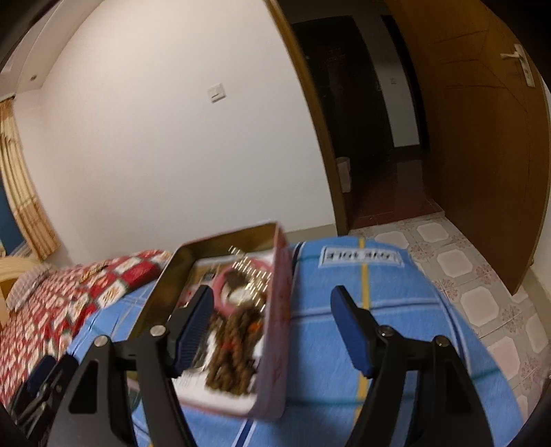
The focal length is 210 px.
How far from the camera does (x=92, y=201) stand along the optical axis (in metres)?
1.39

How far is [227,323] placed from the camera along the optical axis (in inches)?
6.89

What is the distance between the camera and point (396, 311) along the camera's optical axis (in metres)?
0.14

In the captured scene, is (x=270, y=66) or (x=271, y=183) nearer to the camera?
(x=270, y=66)

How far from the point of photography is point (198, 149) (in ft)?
3.61

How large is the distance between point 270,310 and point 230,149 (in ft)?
3.61

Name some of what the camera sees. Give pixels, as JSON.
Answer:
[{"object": "tiled floor", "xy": [465, 268]}, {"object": "open wooden door", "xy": [482, 138]}]

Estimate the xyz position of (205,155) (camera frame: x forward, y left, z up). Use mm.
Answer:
(1115, 369, 456)

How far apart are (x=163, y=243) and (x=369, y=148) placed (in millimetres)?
2534

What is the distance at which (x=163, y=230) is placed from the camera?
4.749 ft

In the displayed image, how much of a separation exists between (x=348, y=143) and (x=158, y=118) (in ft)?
7.08

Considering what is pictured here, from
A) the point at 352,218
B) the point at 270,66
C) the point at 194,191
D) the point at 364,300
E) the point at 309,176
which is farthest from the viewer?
the point at 352,218

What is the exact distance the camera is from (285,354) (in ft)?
0.46

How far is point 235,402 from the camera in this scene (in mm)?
123

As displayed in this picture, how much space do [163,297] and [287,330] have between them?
0.495 ft

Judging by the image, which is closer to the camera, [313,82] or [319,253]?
[319,253]

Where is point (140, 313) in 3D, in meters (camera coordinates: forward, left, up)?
(0.178, 0.133, -0.081)

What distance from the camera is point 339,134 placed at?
7.500 ft
